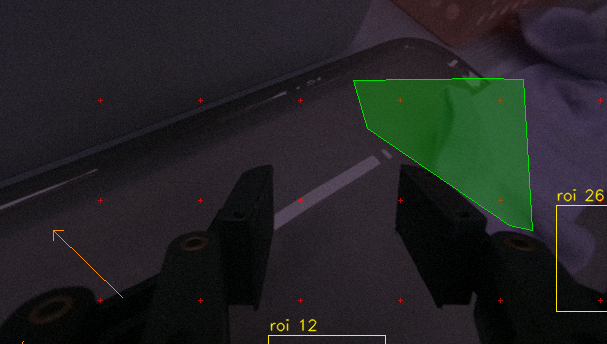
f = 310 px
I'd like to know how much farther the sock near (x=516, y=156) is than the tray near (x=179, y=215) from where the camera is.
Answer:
3.6 centimetres
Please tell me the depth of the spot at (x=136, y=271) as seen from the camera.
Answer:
11.4 centimetres
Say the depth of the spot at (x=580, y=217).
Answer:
15.8 centimetres
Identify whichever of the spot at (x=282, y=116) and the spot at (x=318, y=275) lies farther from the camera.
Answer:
the spot at (x=282, y=116)
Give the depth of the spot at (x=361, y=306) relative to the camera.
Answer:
11.9 centimetres
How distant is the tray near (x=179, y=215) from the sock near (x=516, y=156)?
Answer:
16.9 centimetres
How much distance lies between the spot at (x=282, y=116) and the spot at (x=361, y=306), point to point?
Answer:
9.7 centimetres
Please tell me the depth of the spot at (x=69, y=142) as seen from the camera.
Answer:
12.4 centimetres
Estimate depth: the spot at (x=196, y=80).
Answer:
13.9 centimetres
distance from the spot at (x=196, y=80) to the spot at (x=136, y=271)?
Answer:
8.3 centimetres
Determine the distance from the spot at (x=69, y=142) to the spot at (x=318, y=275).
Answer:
11.3 centimetres
